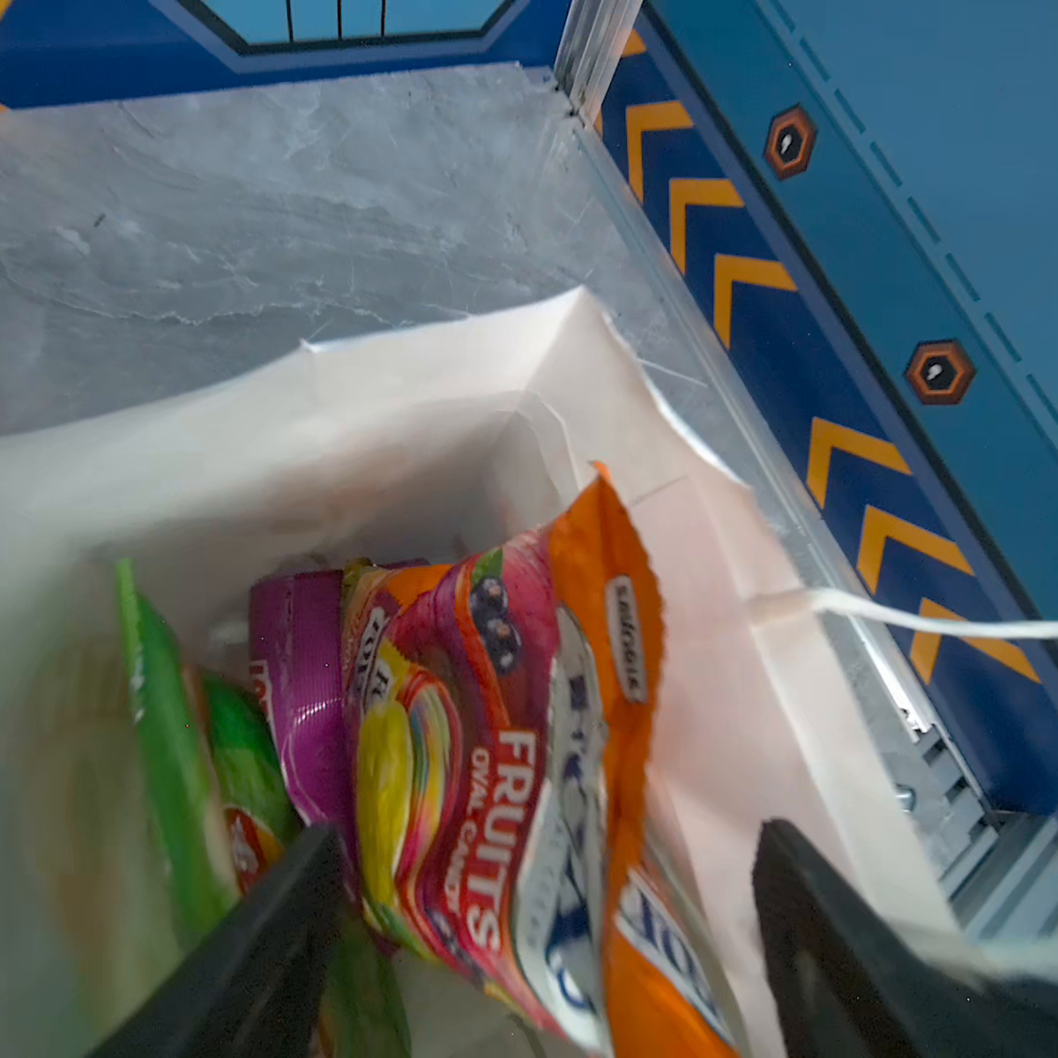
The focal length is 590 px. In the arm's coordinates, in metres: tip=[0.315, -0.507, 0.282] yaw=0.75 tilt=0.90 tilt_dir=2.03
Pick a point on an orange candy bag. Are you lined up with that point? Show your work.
Orange candy bag: pixel (504, 670)
Where the gripper would land if it went straight down: (476, 836)
Error right in the picture ≈ 0.003 m
Error up in the picture ≈ 0.034 m
Picture right, in the arm's axes = (cos(yaw), sin(yaw)) = (cos(0.75), sin(0.75)) = (0.732, 0.682)
Picture up, in the arm's axes = (-sin(yaw), cos(yaw)) = (-0.682, 0.732)
Move = error right · picture right + error up · picture up = 0.003 · (0.732, 0.682) + 0.034 · (-0.682, 0.732) = (-0.021, 0.027) m
Target = tip + move = (0.315, -0.507) + (-0.021, 0.027) = (0.294, -0.480) m
Distance to move = √((-0.021)² + 0.027²) = 0.034 m
Lined up (within 0.02 m)? 0.034 ≥ 0.02, so no
